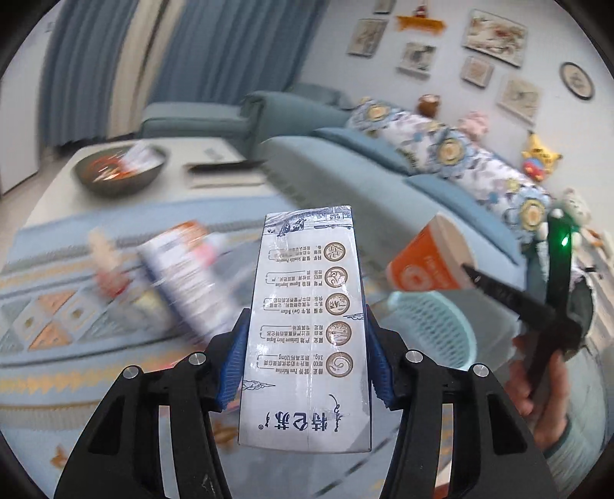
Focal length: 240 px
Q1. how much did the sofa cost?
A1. can't tell from the photo.

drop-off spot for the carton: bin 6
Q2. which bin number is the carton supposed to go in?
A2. it's supposed to go in bin 6.

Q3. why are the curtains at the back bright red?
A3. they aren't red, the curtains are a greyish blue.

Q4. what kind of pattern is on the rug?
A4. it has a band of diamond shapes along with stripes.

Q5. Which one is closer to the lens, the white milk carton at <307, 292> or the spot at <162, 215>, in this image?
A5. white milk carton at <307, 292>

